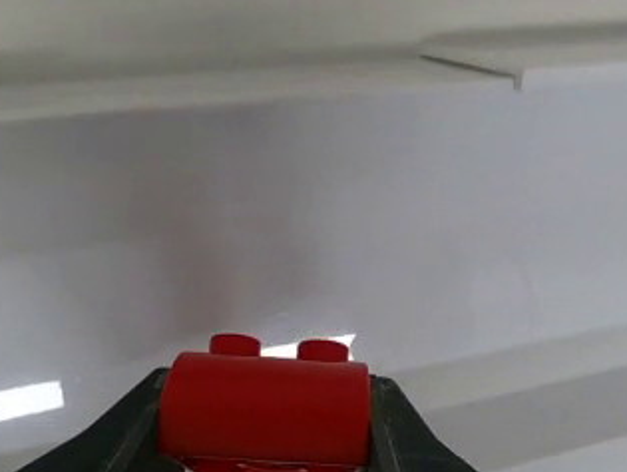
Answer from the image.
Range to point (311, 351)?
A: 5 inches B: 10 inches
A
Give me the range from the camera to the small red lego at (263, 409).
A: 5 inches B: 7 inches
A
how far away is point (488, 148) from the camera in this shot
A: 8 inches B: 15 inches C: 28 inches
A
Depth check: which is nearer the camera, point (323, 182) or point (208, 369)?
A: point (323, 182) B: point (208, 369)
B
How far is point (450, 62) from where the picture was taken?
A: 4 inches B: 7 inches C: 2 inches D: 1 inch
B
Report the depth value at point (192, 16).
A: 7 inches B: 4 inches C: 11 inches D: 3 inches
A
